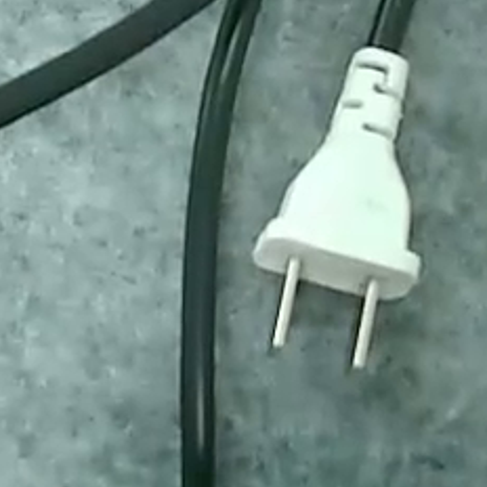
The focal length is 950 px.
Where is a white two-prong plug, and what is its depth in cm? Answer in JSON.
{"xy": [339, 234], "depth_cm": 13.6}
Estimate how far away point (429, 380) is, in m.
0.15
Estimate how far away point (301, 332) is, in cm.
14.6
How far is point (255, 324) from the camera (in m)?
0.15
